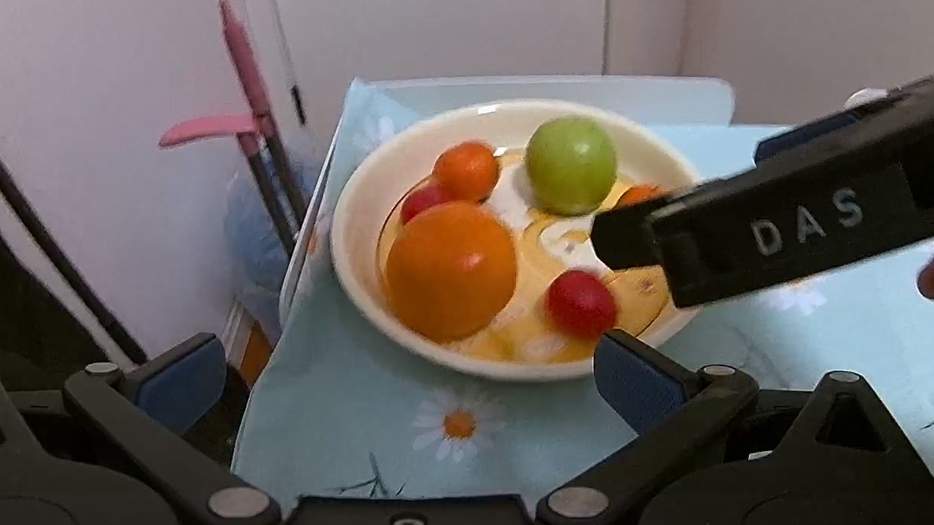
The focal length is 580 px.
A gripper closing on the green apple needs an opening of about 50 millimeters.
